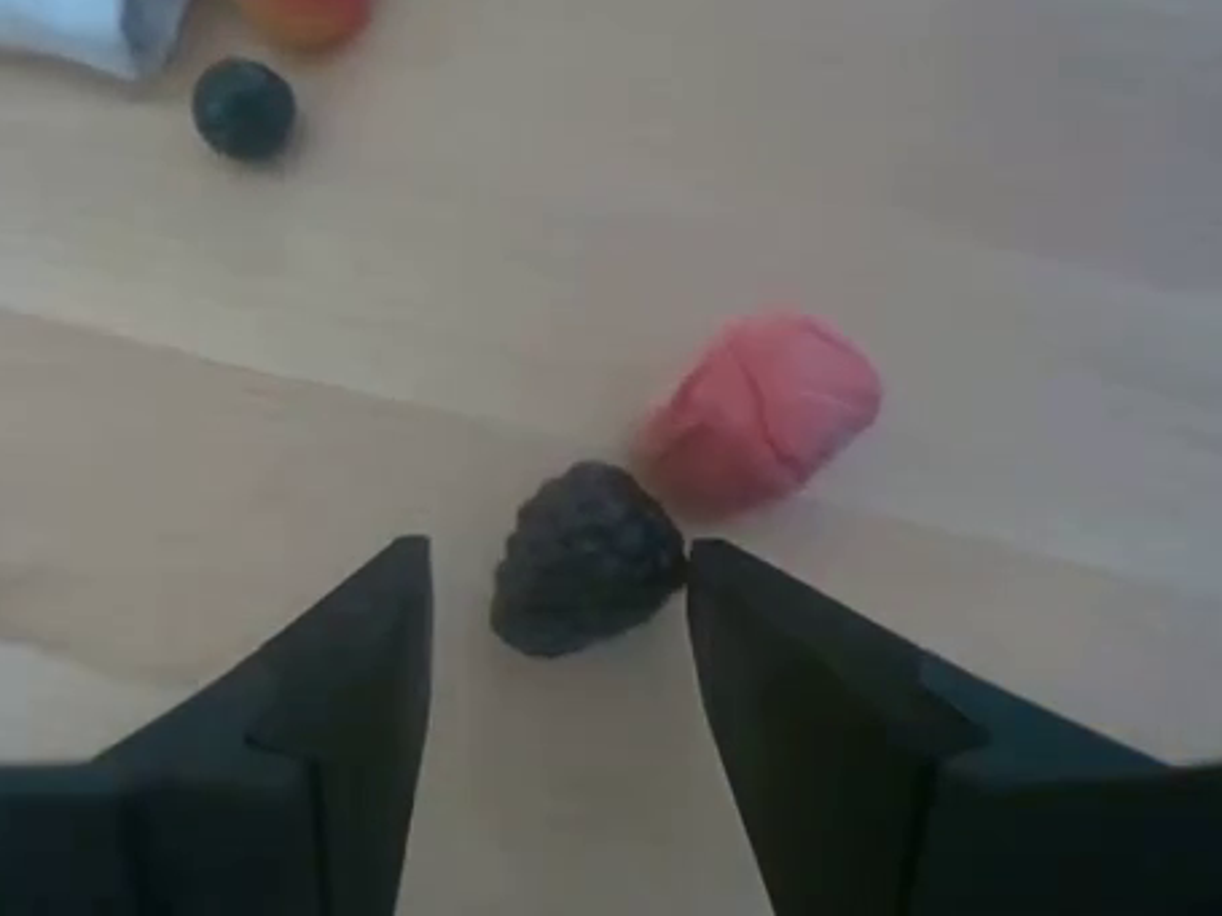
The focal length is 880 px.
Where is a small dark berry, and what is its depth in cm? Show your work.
Position in the image: (245, 100)
Endpoints: (194, 110), (294, 110)
Apparent size = 294 − 194 = 100 px
Real size ≈ 1.5 cm
Distance from the camera = focal length × real size ÷ apparent size = 880 × 1.5 ÷ 100 = 13.2 cm
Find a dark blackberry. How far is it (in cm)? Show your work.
Position in the image: (592, 568)
Endpoints: (506, 641), (651, 496)
Apparent size = √((651 − 506)² + (641 − 496)²) = 205 px
Real size ≈ 2.8 cm
Distance from the camera = focal length × real size ÷ apparent size = 880 × 2.8 ÷ 205 = 12.0 cm
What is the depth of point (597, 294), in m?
0.136
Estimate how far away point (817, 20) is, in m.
0.144
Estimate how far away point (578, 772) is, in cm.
12.2
